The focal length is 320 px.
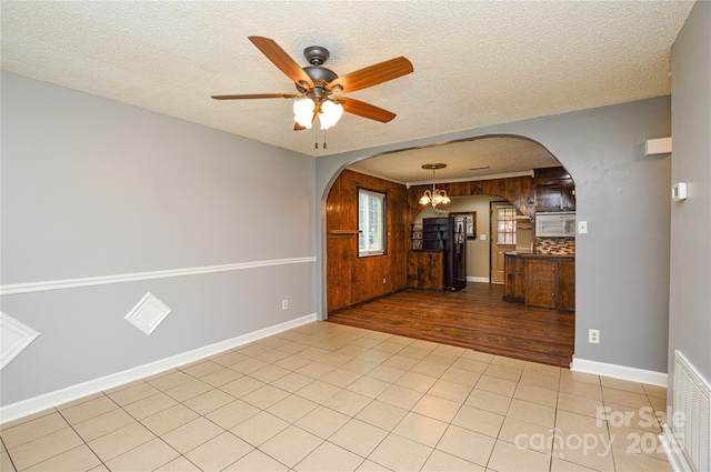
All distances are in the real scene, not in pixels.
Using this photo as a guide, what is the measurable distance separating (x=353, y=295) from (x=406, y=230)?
2458mm

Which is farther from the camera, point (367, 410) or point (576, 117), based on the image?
point (576, 117)

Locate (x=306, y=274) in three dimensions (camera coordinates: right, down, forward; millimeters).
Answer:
(-731, 575, 4766)

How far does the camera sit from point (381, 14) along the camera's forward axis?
66.4 inches

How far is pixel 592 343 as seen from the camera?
119 inches

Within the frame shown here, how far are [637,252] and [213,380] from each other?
3.92m

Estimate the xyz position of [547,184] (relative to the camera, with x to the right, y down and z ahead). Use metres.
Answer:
(3.53, -0.94, 5.94)

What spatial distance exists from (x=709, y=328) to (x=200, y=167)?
3973 millimetres

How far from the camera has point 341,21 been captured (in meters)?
1.74

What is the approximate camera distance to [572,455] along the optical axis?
1.90 m

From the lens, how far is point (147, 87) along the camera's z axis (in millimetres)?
2543

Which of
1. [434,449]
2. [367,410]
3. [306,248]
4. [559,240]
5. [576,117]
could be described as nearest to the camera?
[434,449]

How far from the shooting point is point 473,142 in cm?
427

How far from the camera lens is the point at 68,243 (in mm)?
2553

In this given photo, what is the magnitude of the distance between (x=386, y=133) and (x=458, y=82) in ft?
4.40

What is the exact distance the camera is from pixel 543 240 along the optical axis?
20.3 feet

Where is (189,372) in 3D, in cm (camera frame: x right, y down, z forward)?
(-159, 131, 308)

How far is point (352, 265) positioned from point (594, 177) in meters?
3.80

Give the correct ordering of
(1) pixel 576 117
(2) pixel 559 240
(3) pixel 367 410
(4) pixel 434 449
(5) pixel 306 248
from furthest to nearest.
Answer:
1. (2) pixel 559 240
2. (5) pixel 306 248
3. (1) pixel 576 117
4. (3) pixel 367 410
5. (4) pixel 434 449

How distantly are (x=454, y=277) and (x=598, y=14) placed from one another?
6.23 m

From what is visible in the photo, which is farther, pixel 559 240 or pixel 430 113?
pixel 559 240

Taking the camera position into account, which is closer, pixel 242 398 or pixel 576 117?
pixel 242 398

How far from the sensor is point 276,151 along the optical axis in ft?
14.0
